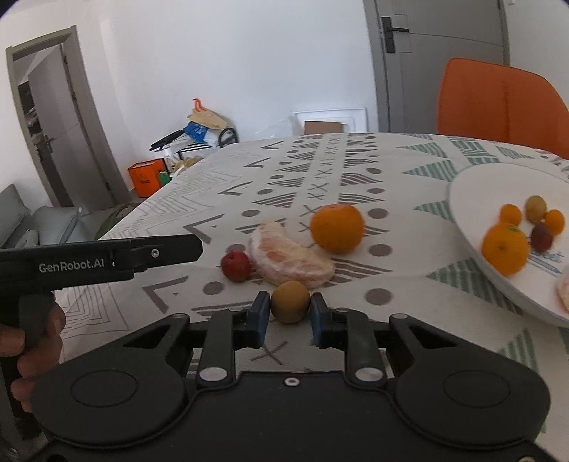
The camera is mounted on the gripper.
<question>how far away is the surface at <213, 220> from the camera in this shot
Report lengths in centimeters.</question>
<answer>Its depth is about 27.0 cm.</answer>
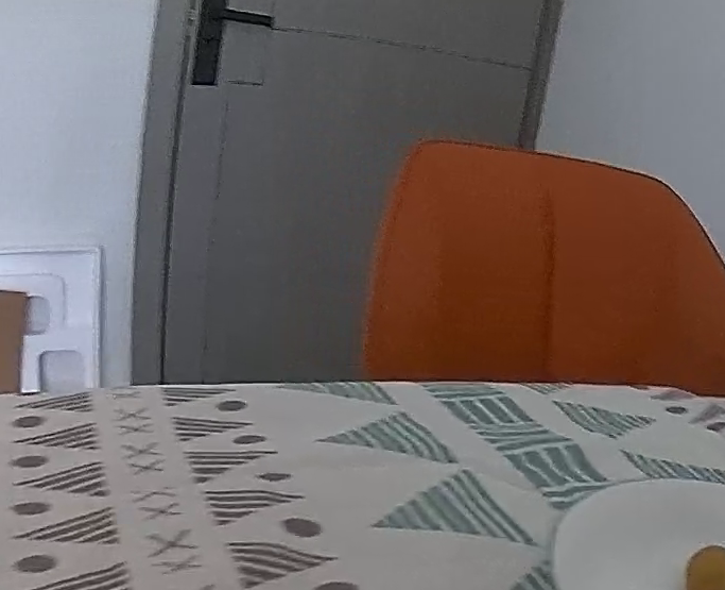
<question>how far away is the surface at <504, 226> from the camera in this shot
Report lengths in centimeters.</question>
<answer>Its depth is about 82.1 cm.</answer>
